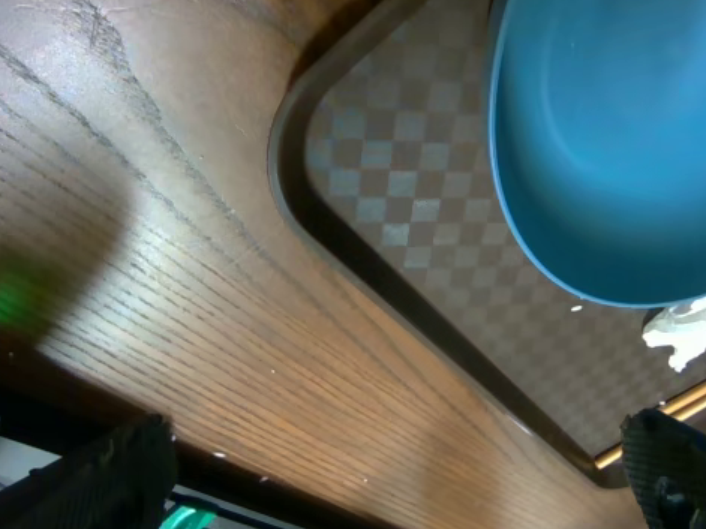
the wider light-blue dish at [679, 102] lateral side relative to the gripper	Right
remaining stroke from the jaw tips to the wider light-blue dish	156 mm
